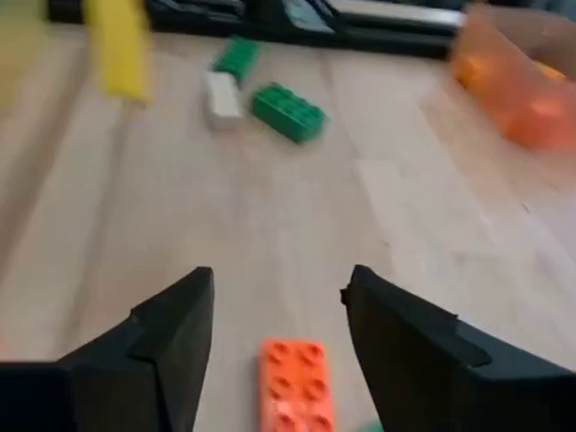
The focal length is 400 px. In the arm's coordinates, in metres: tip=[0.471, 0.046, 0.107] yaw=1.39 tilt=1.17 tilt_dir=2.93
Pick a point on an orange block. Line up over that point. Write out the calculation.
Orange block: at (297, 383)
Where the gripper would land: (256, 407)
Offset right in the image ≈ 0.018 m
Offset up in the image ≈ 0.010 m
Image right, in the arm's axes = (cos(yaw), sin(yaw)) = (cos(1.39), sin(1.39)) = (0.180, 0.984)
Image up, in the arm's axes = (-sin(yaw), cos(yaw)) = (-0.984, 0.180)
Move = offset right × image right + offset up × image up = 0.018 × (0.180, 0.984) + 0.010 × (-0.984, 0.180) = (-0.007, 0.020) m
Goal = tip + move = (0.471, 0.046) + (-0.007, 0.020) = (0.464, 0.066) m
Length of the move = √((-0.007)² + 0.020²) = 0.021 m
Already lined up (within 0.02 m)? 0.021 ≥ 0.02, so no
